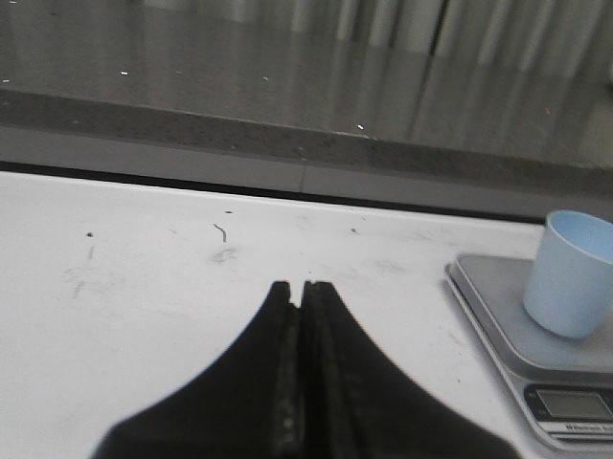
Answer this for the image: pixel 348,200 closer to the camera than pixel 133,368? Nope.
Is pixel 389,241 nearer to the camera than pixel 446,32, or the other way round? Pixel 389,241.
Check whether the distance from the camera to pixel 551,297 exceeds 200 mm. Yep.
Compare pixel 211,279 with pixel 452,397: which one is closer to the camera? Pixel 452,397.
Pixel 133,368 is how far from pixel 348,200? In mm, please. 356 mm.
